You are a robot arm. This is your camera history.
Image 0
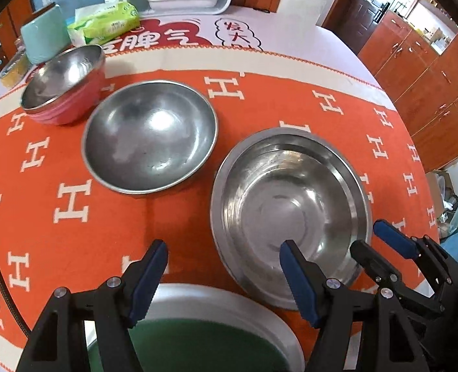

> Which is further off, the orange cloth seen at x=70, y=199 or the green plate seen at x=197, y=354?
orange cloth
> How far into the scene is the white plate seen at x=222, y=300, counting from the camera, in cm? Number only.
13.7
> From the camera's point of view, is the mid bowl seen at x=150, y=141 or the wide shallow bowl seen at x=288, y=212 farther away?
wide shallow bowl
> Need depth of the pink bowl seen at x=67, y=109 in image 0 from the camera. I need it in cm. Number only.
14.6
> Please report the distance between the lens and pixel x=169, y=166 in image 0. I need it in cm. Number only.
15.8
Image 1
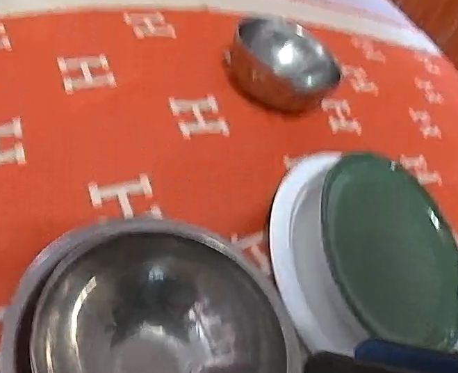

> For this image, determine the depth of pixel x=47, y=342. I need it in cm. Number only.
17.4
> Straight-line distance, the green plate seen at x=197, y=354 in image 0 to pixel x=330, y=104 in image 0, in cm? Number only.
36.0
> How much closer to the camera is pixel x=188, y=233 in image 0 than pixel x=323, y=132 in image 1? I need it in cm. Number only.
26.1
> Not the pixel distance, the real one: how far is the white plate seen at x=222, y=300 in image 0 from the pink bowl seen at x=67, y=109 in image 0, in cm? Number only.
23.7
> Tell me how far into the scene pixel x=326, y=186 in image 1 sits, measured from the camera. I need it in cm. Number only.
30.5
